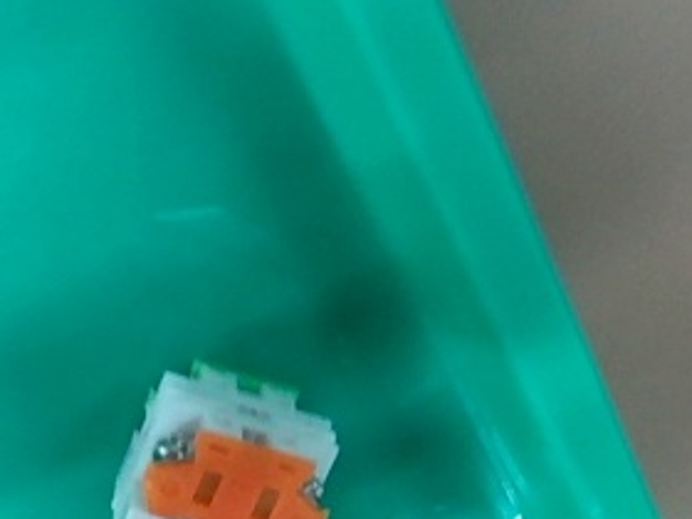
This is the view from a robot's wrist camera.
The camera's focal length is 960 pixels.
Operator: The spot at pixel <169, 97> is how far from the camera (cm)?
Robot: 17.8 cm
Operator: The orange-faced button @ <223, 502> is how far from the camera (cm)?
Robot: 17.6 cm
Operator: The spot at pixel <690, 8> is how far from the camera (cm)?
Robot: 19.1 cm
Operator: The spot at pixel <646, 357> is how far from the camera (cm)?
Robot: 21.9 cm
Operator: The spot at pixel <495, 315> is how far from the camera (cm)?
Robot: 18.0 cm
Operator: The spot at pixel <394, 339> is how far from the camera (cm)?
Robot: 20.6 cm
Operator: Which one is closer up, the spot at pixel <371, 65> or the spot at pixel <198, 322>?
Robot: the spot at pixel <371, 65>
